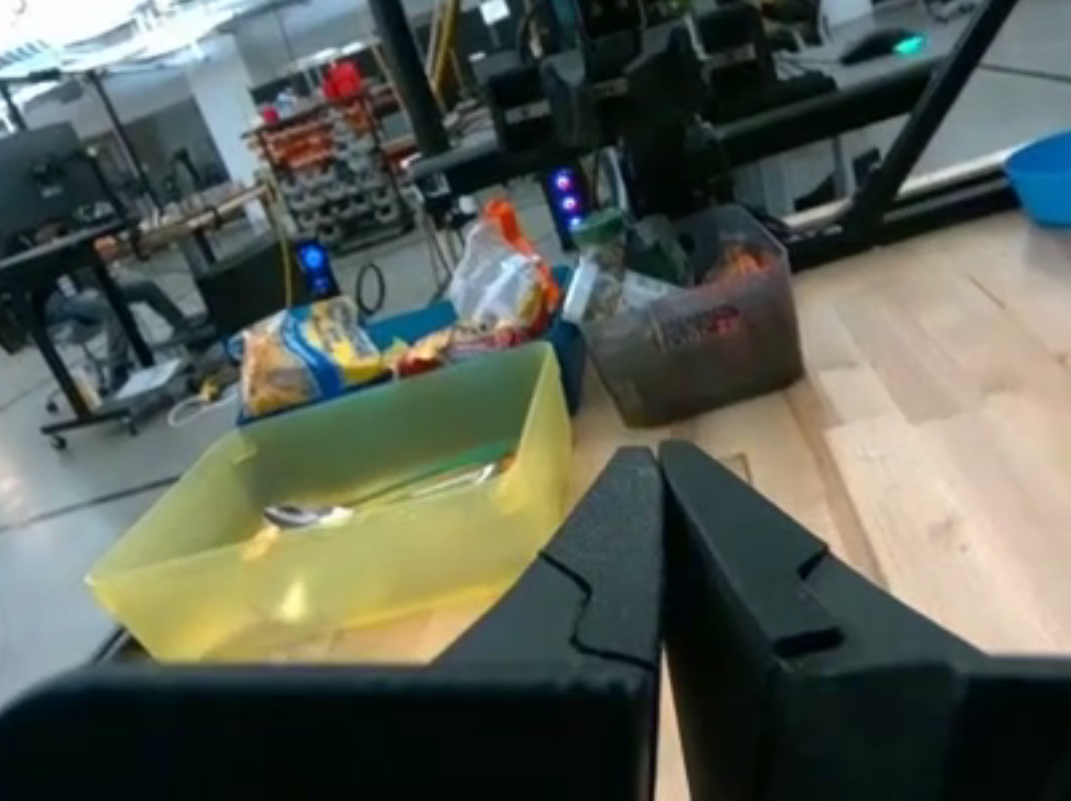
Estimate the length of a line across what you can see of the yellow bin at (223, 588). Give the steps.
True span ≈ 27.2 cm
Edges: (91, 589), (570, 450)
Span in pixels = √((570 - 91)² + (589 - 450)²) = 499 px
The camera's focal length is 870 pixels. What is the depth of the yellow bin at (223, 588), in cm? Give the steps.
Depth = focal length · true span / span in pixels = 870 · 27.2 / 499 = 47.4 cm
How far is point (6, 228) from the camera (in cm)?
389.7
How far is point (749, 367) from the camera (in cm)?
53.9
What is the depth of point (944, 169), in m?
0.819
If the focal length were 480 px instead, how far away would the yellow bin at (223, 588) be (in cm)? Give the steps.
Depth = focal length · true span / span in pixels = 480 · 27.2 / 499 = 26.2 cm
